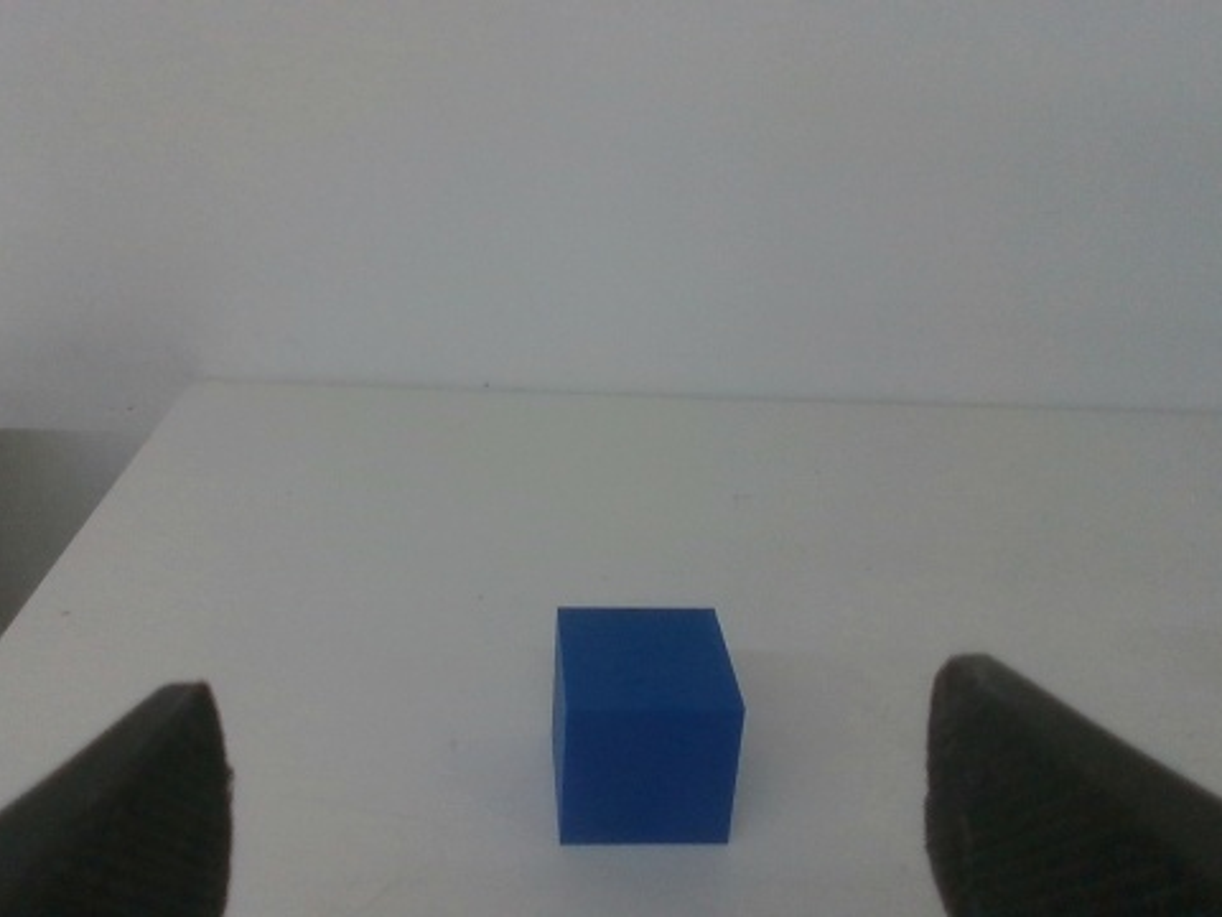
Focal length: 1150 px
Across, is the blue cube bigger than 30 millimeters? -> Yes
